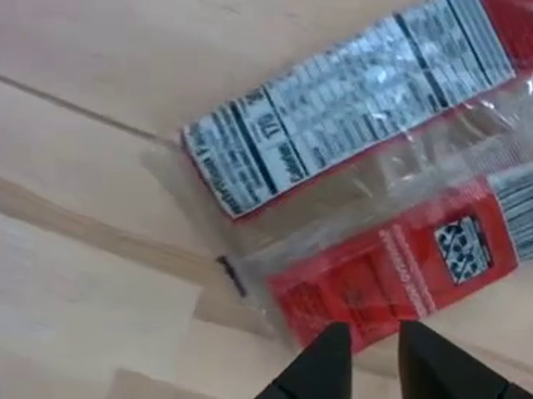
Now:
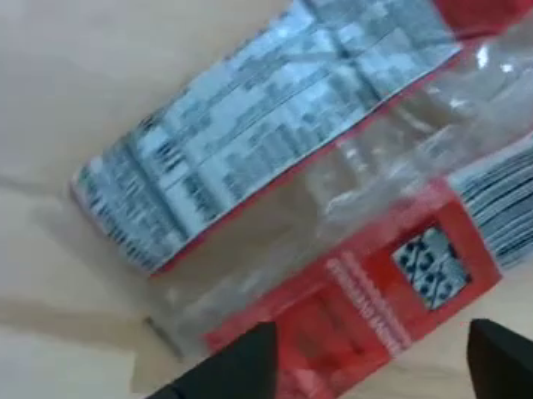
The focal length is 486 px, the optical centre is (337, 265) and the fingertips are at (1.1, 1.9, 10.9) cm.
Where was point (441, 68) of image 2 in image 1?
[499, 88]
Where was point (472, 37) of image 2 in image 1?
[526, 67]
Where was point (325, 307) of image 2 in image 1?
[372, 267]
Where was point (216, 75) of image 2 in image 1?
[317, 65]
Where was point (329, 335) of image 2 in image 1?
[371, 292]
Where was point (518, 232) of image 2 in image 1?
out of view
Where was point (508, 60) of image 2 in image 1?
out of view
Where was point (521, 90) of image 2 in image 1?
out of view
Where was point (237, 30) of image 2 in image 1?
[337, 31]
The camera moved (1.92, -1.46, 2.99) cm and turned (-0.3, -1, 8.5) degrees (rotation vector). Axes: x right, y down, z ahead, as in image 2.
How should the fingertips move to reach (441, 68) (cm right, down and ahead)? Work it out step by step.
Same point in image 1: (499, 88)
Lens distortion: small
Without the rotation = (499, 88) rotated by (0.3, 1, -8.5) degrees = (480, 61)
Disparity in x = 480 - 441 = 39 px
Pixels from centre = 480 - 337 = 143 px
Depth = (focal length · move right - pixels from centre · move ahead) / disparity = (486 · 1.92 - 143 · 2.99) / 39 = (933.12 - 427.57) / 39 = 505.55 / 39 = 13.0 cm
Right of the camera = (x - centre x) · depth / focal length = (441 - 337) · 13.0 / 486 = 2.8 cm
Down from the camera = (y - centre y) · depth / focal length = (68 - 265) · 13.0 / 486 = -5.3 cm
From the fingertips = (right, down, depth) - fingertips = (2.8, -5.3, 13.0) - (1.1, 1.9, 10.9) = (1.7, -7.2, 2.1) cm
Is that point where the fingertips would close? no
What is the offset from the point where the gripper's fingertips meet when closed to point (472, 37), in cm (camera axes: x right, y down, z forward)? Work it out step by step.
Same point in image 1: (526, 67)
Lens distortion: small
Without the rotation = (526, 67) rotated by (0.3, 1, -8.5) degrees = (504, 36)
Disparity in x = 504 - 472 = 32 px
Pixels from centre = 504 - 337 = 167 px
Depth = (focal length · move right - pixels from centre · move ahead) / disparity = (486 · 1.92 - 167 · 2.99) / 32 = (933.12 - 499.33) / 32 = 433.79 / 32 = 13.6 cm
Right of the camera = (x - centre x) · depth / focal length = (472 - 337) · 13.6 / 486 = 3.8 cm
Down from the camera = (y - centre y) · depth / focal length = (37 - 265) · 13.6 / 486 = -6.4 cm
From the fingertips = (right, down, depth) - fingertips = (3.8, -6.4, 13.6) - (1.1, 1.9, 10.9) = (2.7, -8.3, 2.7) cm
Is that point where the fingertips would close? no
